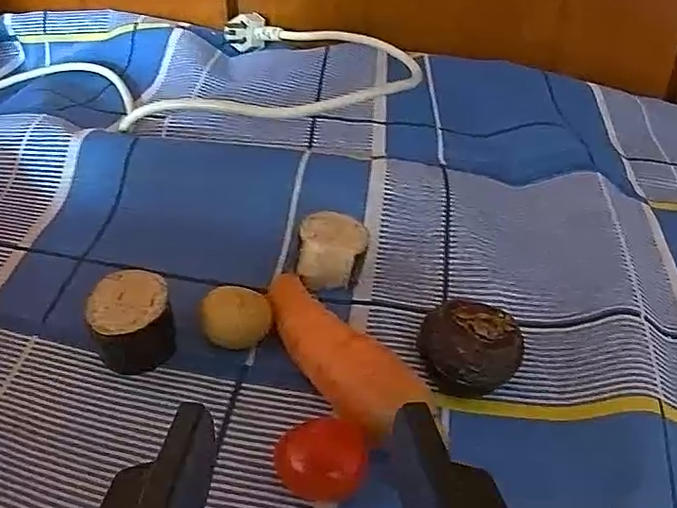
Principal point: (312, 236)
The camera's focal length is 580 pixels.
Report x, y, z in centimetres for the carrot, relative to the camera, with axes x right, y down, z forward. (1.5, 3.4, 20.4)
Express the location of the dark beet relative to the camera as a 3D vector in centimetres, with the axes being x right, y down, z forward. (6.3, 3.1, 21.0)
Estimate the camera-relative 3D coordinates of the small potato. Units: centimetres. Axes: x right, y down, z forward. (-2.6, 2.1, 22.6)
